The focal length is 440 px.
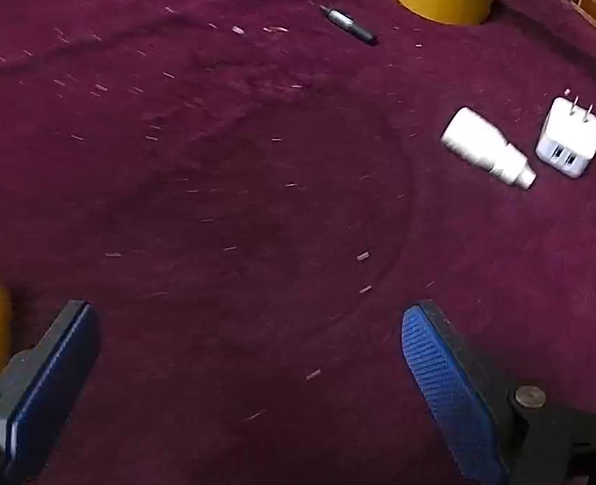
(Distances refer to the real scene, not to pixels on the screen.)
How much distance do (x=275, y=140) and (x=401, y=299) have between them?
0.130m

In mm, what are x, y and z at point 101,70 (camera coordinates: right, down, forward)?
(-165, -143, 321)

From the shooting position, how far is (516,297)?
0.716ft

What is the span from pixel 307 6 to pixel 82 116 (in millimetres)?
234

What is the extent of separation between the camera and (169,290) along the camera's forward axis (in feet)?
0.713

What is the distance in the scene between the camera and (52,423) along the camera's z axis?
77 mm

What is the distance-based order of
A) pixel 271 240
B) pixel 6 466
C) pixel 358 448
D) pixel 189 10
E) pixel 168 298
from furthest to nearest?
pixel 189 10 > pixel 271 240 > pixel 168 298 > pixel 358 448 > pixel 6 466

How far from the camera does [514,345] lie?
7.99 inches

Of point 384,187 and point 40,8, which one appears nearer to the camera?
point 384,187

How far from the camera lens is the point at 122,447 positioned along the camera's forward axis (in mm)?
172

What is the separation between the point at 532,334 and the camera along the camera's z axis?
0.206 m

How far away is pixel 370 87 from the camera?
0.309 metres

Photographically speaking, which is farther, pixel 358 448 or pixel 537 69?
pixel 537 69

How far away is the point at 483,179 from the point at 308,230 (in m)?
0.120

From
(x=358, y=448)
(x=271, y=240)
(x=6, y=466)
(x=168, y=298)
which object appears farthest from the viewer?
(x=271, y=240)

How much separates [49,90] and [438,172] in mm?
310

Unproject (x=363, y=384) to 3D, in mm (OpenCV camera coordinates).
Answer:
(31, 66, 195)

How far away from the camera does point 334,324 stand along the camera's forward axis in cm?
21.1

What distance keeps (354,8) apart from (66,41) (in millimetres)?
286

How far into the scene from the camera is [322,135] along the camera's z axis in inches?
11.02

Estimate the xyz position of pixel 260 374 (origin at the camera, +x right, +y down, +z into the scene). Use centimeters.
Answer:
(-1.6, 6.1, 19.6)

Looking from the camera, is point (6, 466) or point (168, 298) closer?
point (6, 466)

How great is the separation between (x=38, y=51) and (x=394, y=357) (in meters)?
0.407
